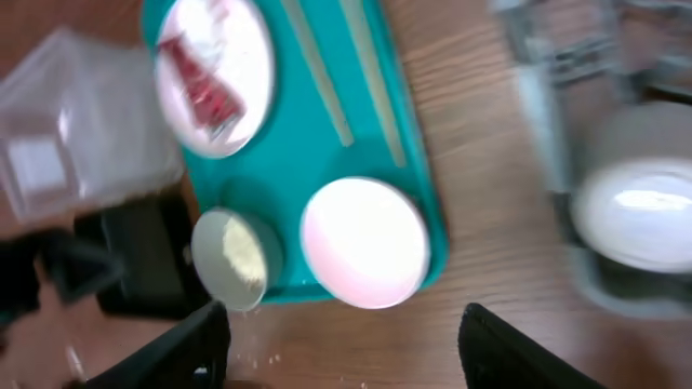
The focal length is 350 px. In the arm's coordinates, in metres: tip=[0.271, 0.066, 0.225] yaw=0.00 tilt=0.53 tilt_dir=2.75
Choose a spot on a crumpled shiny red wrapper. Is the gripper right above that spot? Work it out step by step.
Crumpled shiny red wrapper: pixel (200, 96)
Where the gripper would land: (477, 178)
Offset right in the image ≈ -0.309 m
Offset up in the image ≈ 0.071 m
Image right, in the arm's axes = (cos(yaw), sin(yaw)) = (cos(0.00), sin(0.00)) = (1.000, 0.000)
Image up, in the arm's axes = (-sin(yaw), cos(yaw)) = (0.000, 1.000)
Move = offset right × image right + offset up × image up = -0.309 × (1.000, 0.000) + 0.071 × (0.000, 1.000) = (-0.309, 0.071) m
New position = tip + move = (0.271, 0.066) + (-0.309, 0.071) = (-0.038, 0.137) m
Distance to move = √((-0.309)² + 0.071²) = 0.317 m
Lined up (within 0.02 m)? 0.317 ≥ 0.02, so no
